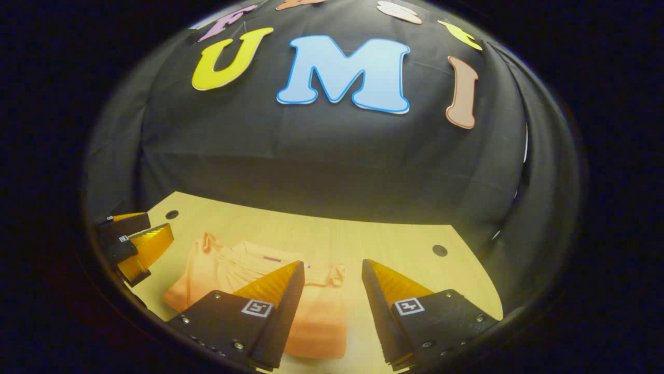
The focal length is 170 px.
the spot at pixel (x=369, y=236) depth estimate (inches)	16.6
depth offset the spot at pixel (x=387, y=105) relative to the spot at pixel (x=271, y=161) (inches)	-2.5
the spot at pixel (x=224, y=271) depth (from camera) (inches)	9.1
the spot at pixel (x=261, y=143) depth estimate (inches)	15.9
